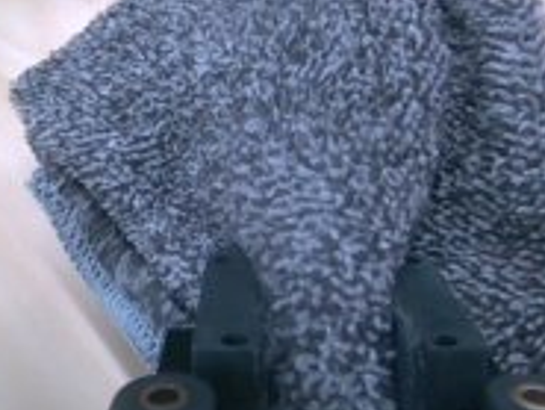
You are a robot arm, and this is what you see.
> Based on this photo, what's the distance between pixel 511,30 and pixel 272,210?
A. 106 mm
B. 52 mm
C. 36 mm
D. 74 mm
B
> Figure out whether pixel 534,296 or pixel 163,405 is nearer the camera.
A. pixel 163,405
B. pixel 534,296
A
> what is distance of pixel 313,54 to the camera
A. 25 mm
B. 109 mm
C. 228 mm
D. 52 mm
B
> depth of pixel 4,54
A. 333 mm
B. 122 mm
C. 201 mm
C
